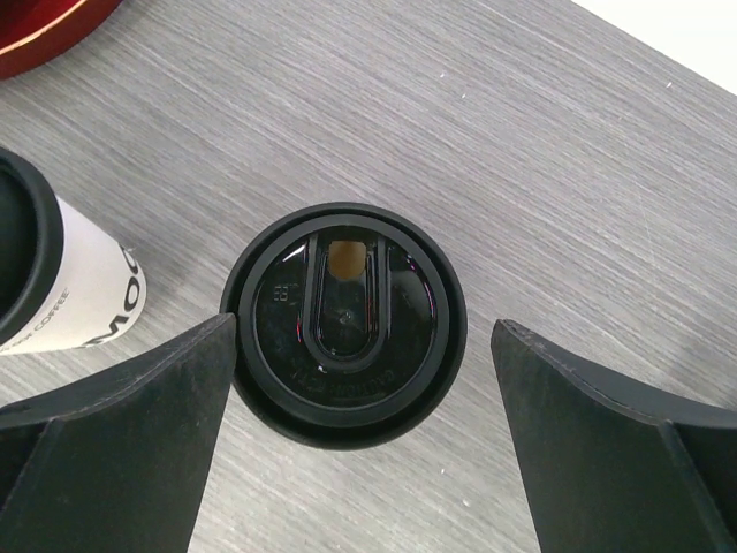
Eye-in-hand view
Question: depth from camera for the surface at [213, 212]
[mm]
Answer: The depth of the surface at [213, 212] is 282 millimeters.

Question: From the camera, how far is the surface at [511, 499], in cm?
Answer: The camera is separated from the surface at [511, 499] by 25.5 centimeters.

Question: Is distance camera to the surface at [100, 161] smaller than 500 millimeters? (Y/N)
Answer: Y.

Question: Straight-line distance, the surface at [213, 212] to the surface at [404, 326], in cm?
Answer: The distance from the surface at [213, 212] to the surface at [404, 326] is 18.1 centimeters.

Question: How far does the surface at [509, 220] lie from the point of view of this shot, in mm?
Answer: Looking through the camera, the surface at [509, 220] is about 288 millimeters away.

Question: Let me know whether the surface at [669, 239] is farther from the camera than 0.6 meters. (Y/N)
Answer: N.

